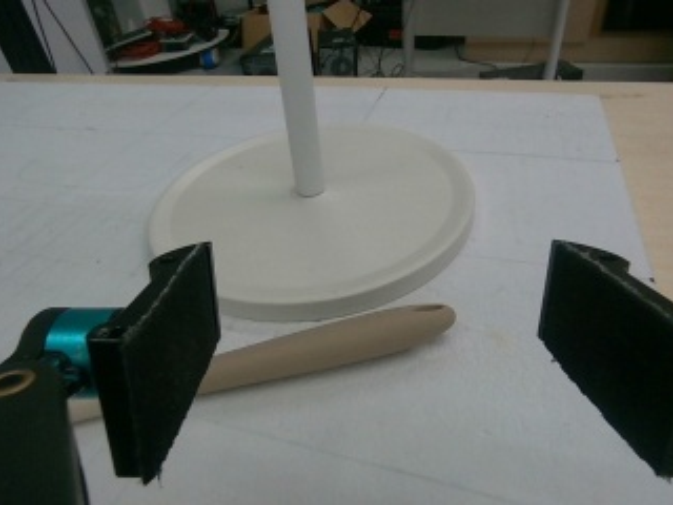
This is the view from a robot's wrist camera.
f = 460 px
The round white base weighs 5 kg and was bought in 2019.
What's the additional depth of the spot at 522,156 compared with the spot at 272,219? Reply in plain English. That's about 57 millimetres.
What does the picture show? A gripper's two black jaws are open over a white-covered table with a beige handled object and a round white base with an upright pole.
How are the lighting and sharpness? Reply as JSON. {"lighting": "dim", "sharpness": "slightly soft"}
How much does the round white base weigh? The round white base weighs 5 kg.
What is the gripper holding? The gripper isn't holding anything.
